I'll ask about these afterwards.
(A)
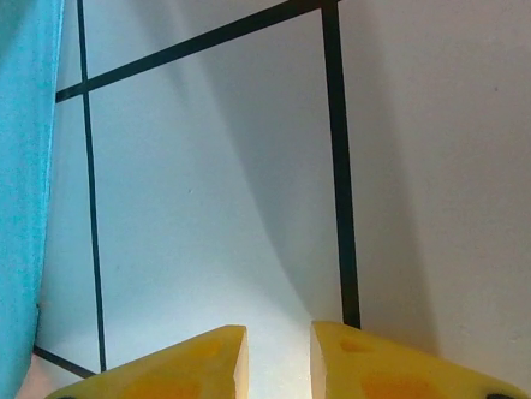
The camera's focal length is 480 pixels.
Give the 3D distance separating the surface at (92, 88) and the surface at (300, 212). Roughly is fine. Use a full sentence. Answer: The real-world distance between the surface at (92, 88) and the surface at (300, 212) is approximately 4 inches.
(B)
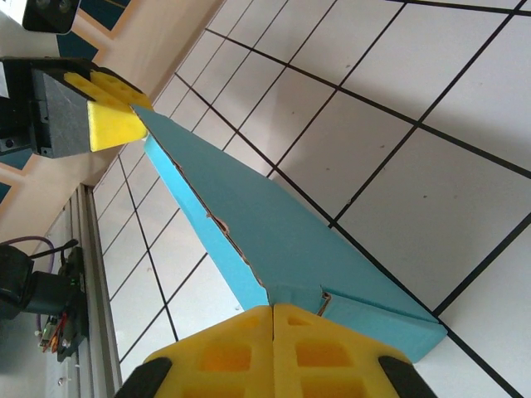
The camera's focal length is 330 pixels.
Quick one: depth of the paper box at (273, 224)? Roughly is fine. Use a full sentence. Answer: Measured from the camera, the paper box at (273, 224) is 7 inches away.
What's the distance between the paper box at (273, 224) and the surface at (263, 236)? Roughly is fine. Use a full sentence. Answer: Taking depth into account, the paper box at (273, 224) and the surface at (263, 236) are 1 inch apart.
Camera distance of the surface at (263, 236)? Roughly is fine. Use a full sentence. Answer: The photo places the surface at (263, 236) at a depth of 5 inches.
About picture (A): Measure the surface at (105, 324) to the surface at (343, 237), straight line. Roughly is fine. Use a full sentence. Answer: The Euclidean distance from the surface at (105, 324) to the surface at (343, 237) measures 4 inches.
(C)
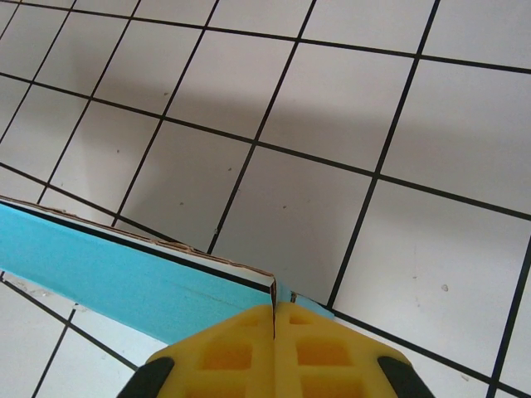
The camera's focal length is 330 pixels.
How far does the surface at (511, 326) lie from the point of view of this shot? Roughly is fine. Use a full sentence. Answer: The surface at (511, 326) has a depth from the camera of 7 inches.
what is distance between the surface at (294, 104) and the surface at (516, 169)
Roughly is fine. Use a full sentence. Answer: The segment joining the surface at (294, 104) and the surface at (516, 169) has a length of 6 inches.
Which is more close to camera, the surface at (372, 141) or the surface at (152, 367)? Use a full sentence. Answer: Depth-wise, of the surface at (372, 141) and the surface at (152, 367), the nearer is the surface at (152, 367).
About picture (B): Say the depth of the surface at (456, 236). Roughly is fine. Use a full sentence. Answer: Seen from the camera, the surface at (456, 236) lies at a depth of 8 inches.
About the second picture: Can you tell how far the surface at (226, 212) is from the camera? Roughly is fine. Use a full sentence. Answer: The scene depth at the surface at (226, 212) is 5 inches.
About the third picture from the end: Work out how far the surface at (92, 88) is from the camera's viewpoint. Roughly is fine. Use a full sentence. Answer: The camera sees the surface at (92, 88) at a depth of 6 inches.
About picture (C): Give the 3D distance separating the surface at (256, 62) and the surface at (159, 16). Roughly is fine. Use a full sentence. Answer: A straight line from the surface at (256, 62) to the surface at (159, 16) would be 5 inches long.
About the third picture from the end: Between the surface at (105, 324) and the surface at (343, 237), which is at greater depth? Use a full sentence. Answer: For the surface at (105, 324) versus the surface at (343, 237), the deeper object is the surface at (105, 324).
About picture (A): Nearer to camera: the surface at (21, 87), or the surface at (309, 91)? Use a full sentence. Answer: Comparing the surface at (21, 87) and the surface at (309, 91), the smaller distance from the camera belongs to the surface at (309, 91).
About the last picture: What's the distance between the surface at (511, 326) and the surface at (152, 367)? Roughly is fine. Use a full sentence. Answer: The 3D distance between the surface at (511, 326) and the surface at (152, 367) comes to 8 inches.
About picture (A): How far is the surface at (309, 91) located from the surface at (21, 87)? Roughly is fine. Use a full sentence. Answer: Between the surface at (309, 91) and the surface at (21, 87), the distance is 5 inches.
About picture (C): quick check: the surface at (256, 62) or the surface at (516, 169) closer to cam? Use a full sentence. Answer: Of the surface at (256, 62) and the surface at (516, 169), the camera is closer to the surface at (516, 169).
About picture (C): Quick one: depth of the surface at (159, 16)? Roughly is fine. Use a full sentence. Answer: The surface at (159, 16) appears at a camera distance of 14 inches.
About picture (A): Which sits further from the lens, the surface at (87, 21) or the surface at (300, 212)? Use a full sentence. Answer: Of the surface at (300, 212) and the surface at (87, 21), the one sitting further away is the surface at (87, 21).
